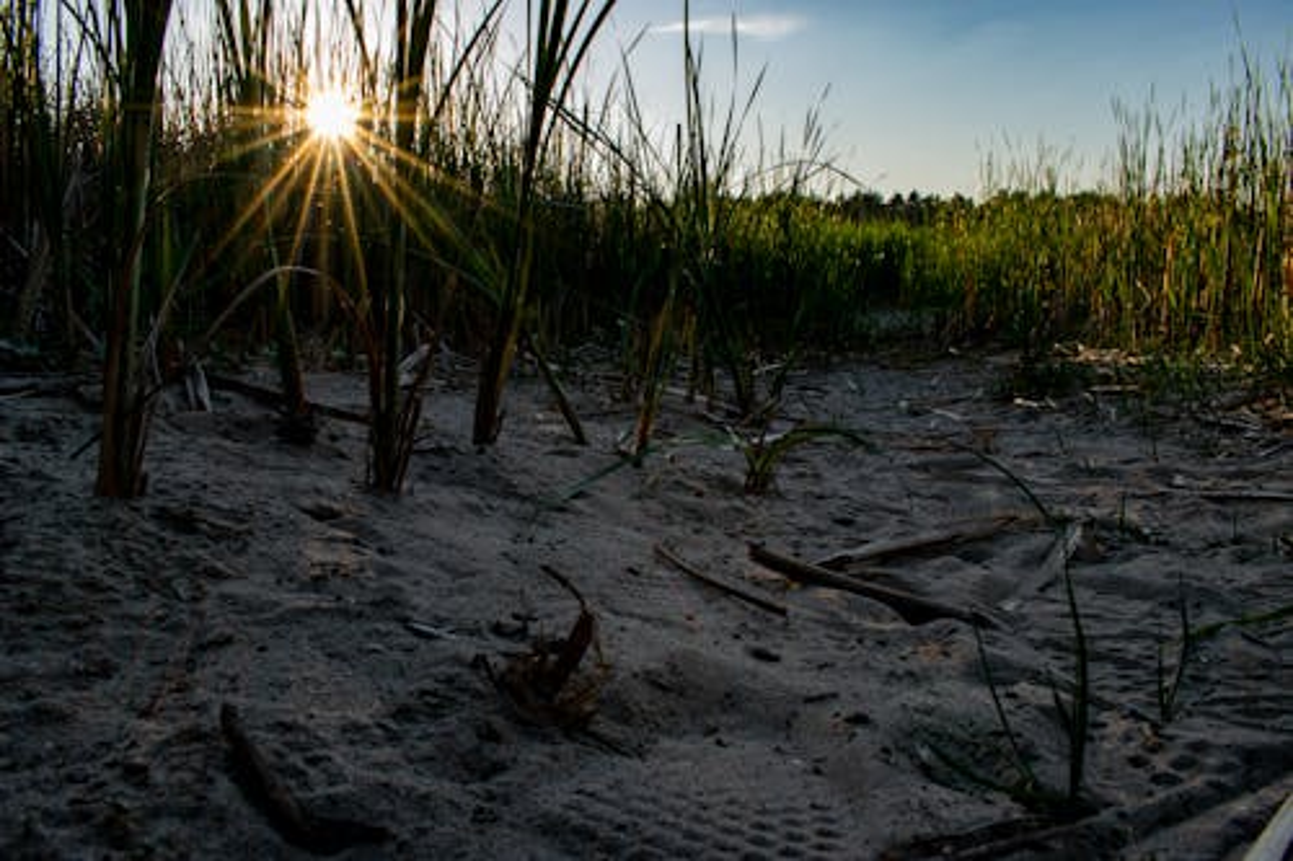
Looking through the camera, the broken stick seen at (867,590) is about 4.6 feet away.
